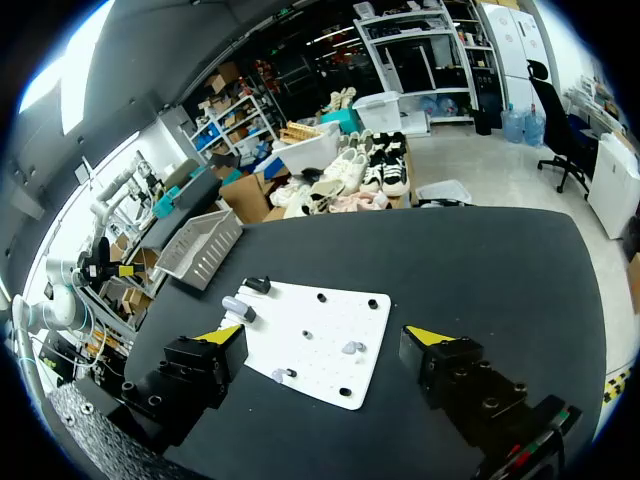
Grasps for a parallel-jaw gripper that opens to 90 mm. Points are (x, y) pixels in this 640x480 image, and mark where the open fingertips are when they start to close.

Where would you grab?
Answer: [[345, 404], [347, 380]]

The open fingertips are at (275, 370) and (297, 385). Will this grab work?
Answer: Yes

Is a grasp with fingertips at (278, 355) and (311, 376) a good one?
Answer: No

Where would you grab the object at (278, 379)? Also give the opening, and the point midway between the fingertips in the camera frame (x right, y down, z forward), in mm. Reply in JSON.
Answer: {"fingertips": [[271, 367], [303, 389]], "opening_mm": 62, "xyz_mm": [-51, 169, 242]}

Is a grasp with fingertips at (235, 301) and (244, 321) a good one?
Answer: No

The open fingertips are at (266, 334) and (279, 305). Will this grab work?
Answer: No

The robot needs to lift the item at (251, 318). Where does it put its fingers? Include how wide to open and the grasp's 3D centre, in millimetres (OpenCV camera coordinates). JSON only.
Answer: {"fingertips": [[238, 323], [249, 301]], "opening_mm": 45, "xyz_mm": [-141, 108, 341]}

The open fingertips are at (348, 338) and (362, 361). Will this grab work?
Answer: Yes

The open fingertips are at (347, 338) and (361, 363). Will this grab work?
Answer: Yes

